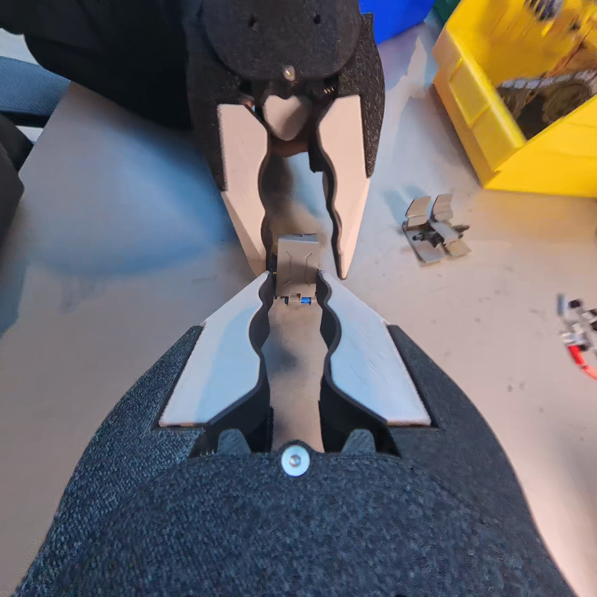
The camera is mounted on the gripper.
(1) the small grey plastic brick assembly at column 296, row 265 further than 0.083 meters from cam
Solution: yes
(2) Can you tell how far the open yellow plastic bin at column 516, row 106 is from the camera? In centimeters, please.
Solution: 28.2
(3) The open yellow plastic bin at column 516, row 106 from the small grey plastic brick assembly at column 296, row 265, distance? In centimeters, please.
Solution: 34.3
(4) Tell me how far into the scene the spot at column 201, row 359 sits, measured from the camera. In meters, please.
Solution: 0.079
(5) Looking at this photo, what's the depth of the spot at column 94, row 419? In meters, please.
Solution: 0.130
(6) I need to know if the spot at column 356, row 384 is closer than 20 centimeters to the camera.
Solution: yes
